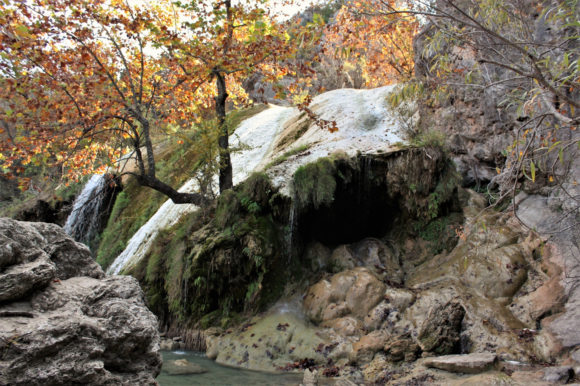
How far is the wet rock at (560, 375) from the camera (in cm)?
404.7
